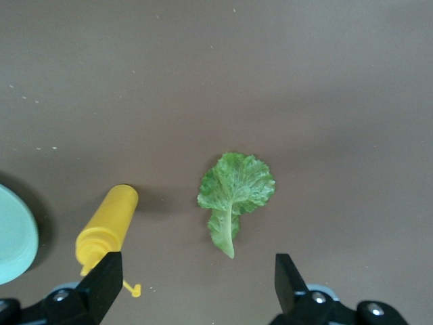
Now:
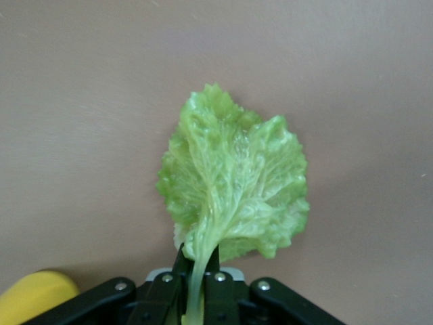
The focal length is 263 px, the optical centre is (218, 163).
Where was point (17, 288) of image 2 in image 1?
[114, 189]
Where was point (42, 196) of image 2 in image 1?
[129, 151]
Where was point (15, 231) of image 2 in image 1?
[112, 164]
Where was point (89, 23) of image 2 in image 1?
[169, 81]
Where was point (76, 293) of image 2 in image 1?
[136, 196]
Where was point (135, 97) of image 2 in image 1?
[182, 117]
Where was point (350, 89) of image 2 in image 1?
[273, 134]
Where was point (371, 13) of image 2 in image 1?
[288, 105]
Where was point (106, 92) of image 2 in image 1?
[170, 112]
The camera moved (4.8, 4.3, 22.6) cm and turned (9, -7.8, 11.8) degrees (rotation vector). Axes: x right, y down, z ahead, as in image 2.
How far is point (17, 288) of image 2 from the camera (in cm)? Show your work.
Match in image 1: (114, 189)
Lens distortion: small
With the camera's turn undone = (114, 189) rotated by (-9, 7.8, -11.8) degrees = (162, 247)
Shift in x = 162 − 17 = 145 px
Pixels from centre = 162 − 218 = -56 px
Depth = (focal length × move right − pixels from centre × move ahead) ÷ shift = (263 × 4.8 − (-56) × 22.6) ÷ 145 = (1262.4 − (-1265.6)) ÷ 145 = 2528 ÷ 145 = 17.4 cm
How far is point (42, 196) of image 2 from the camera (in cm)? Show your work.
Match in image 1: (129, 151)
Lens distortion: small
With the camera's turn undone = (129, 151) rotated by (-9, 7.8, -11.8) degrees = (170, 206)
Shift in x = 170 − 42 = 128 px
Pixels from centre = 170 − 218 = -48 px
Depth = (focal length × move right − pixels from centre × move ahead) ÷ shift = (263 × 4.8 − (-48) × 22.6) ÷ 128 = (1262.4 − (-1084.8)) ÷ 128 = 2347.2 ÷ 128 = 18.3 cm
